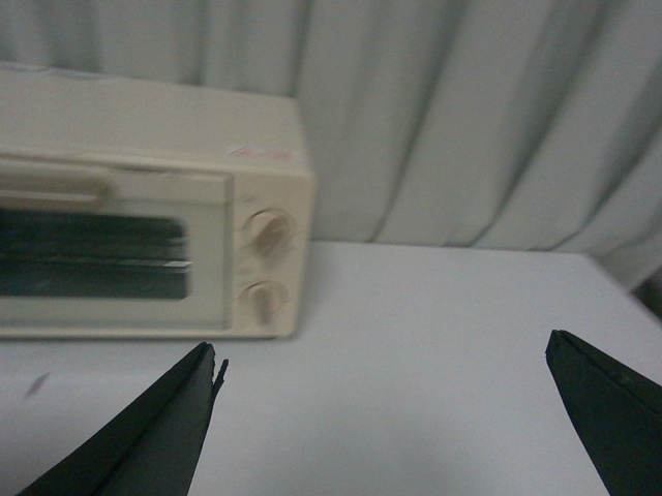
Query: Are my fingertips within 62 cm of the beige bar handle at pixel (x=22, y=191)? Answer yes or no.
Result: yes
